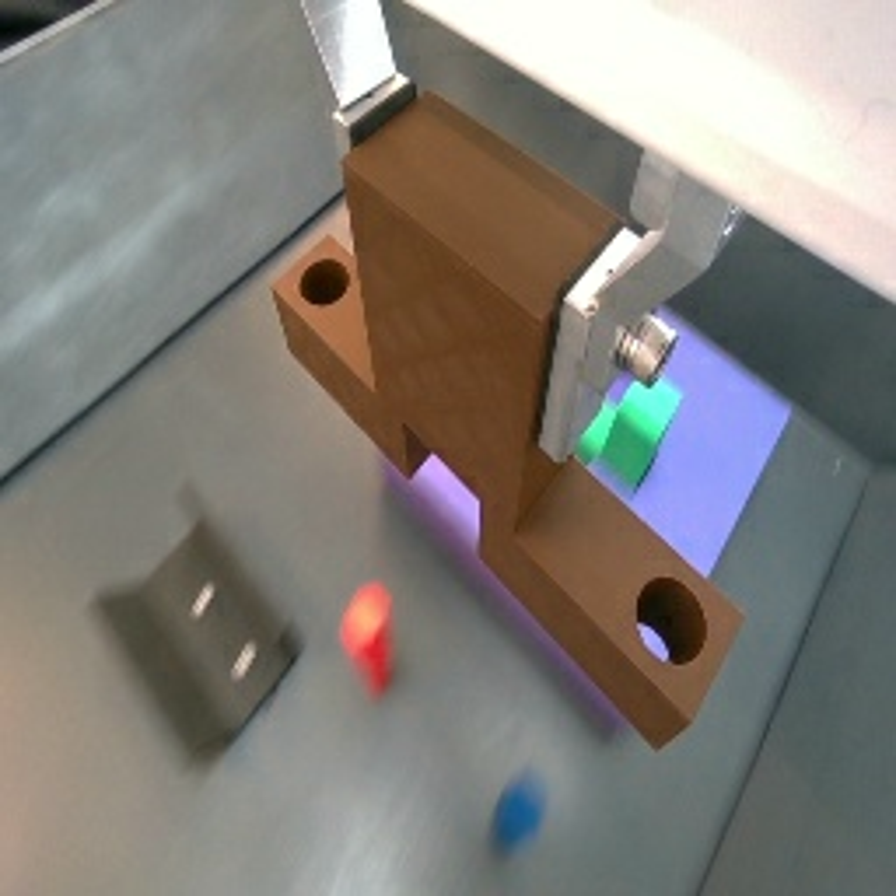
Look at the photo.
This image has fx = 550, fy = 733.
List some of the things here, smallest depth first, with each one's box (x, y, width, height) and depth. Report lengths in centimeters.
red peg: [340, 581, 52, 115]; 30.6 cm
green block: [578, 382, 104, 104]; 36.9 cm
dark metal bracket: [98, 522, 203, 230]; 39.9 cm
purple sheet: [592, 312, 199, 262]; 42.0 cm

